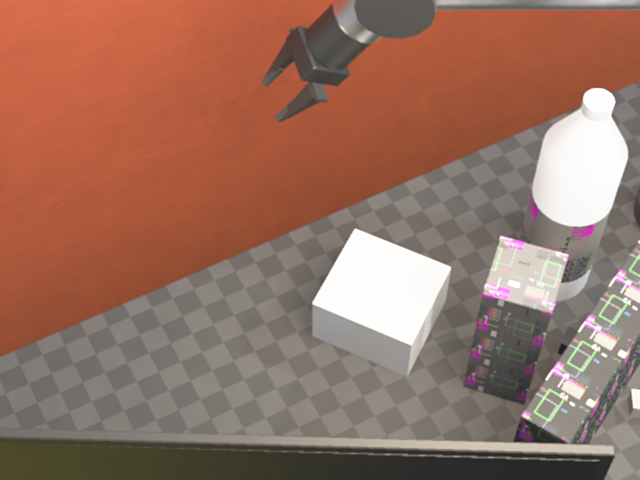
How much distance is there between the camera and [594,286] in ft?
5.001

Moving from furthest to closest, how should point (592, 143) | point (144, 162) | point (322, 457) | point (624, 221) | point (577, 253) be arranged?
point (144, 162) > point (624, 221) > point (577, 253) > point (592, 143) > point (322, 457)

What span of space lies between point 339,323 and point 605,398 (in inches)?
12.05

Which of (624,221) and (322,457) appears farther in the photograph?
(624,221)

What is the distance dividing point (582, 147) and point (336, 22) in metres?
0.290

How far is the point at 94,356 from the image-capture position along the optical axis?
4.816 ft

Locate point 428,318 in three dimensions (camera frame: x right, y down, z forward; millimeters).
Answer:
(121, 88, 1438)

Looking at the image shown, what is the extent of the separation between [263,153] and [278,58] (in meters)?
0.487

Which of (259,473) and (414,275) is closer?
(259,473)

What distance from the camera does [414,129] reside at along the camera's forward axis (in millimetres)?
2105

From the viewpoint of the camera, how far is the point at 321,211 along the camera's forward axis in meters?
2.158

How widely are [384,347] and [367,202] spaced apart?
23.3 cm

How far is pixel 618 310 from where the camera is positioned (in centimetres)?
127.6

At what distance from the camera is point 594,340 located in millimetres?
1257

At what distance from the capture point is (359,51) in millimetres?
1389

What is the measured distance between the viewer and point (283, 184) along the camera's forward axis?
2041mm

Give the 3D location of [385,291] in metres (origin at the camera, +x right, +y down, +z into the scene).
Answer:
(0.073, 0.057, 1.432)

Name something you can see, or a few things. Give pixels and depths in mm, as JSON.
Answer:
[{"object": "bottle", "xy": [576, 187], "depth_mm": 1329}]
